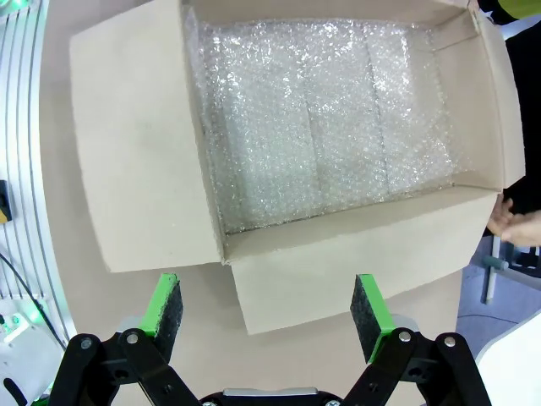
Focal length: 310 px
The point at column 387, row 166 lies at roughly 37.1 centimeters from the camera.
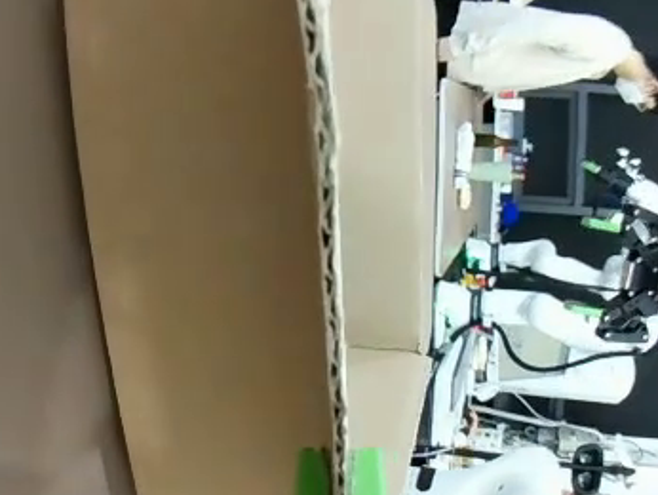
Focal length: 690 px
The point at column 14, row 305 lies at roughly 22.7 centimeters from the camera.
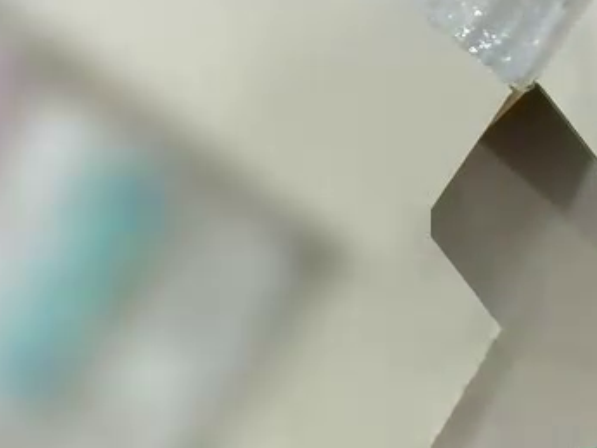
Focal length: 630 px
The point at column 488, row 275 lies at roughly 39.7 centimeters from the camera.
